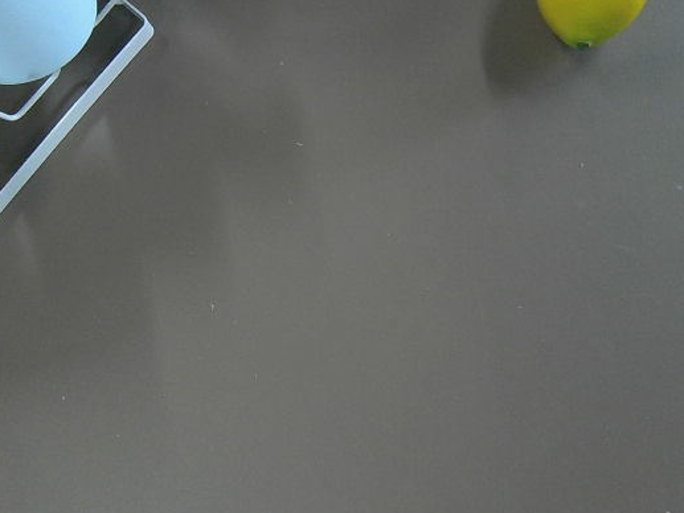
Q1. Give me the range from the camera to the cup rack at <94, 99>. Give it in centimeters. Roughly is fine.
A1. roughly 37 cm

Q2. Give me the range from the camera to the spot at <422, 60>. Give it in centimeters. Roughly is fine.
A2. roughly 37 cm

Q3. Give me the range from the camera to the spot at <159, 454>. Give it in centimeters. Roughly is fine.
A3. roughly 36 cm

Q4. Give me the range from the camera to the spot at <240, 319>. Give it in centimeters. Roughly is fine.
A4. roughly 37 cm

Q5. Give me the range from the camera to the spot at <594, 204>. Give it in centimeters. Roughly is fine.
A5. roughly 37 cm

